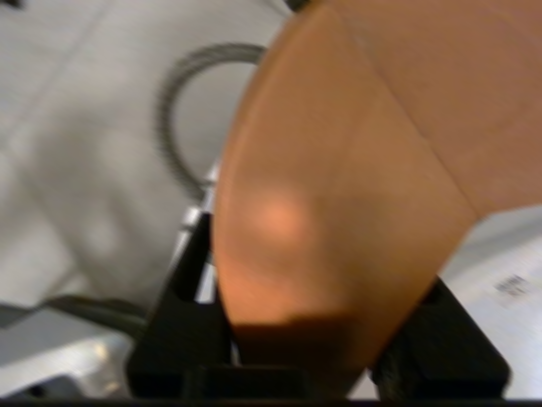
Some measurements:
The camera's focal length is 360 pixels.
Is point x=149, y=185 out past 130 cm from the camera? No.
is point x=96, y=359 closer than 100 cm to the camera Yes.
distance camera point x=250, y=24 64.3 cm.
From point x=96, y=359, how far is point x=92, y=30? 65.7 cm.
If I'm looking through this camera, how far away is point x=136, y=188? 71.0 cm.
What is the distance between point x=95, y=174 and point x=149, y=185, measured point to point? 13.7 cm.
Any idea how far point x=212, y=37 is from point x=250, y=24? 7.6 cm.
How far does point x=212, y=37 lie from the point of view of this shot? 66.7 cm.
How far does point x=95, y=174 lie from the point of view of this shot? 74.1 cm.
